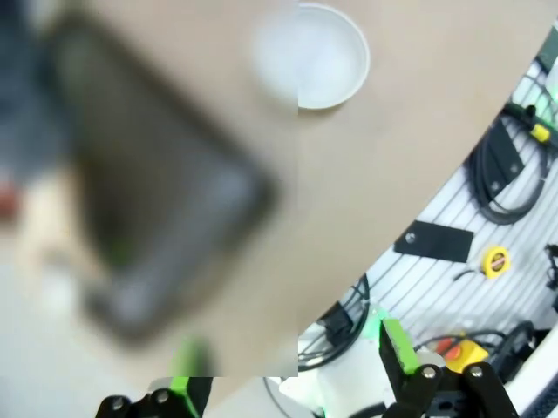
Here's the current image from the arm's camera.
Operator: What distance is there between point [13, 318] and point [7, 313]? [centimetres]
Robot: 1.3 centimetres.
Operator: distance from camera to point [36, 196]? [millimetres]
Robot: 306 millimetres.
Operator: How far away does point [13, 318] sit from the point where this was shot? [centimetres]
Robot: 33.3 centimetres.
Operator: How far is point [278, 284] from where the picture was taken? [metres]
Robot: 0.351 metres.
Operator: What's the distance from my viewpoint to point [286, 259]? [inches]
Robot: 13.6 inches.
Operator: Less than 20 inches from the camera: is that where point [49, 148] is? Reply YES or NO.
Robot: YES.
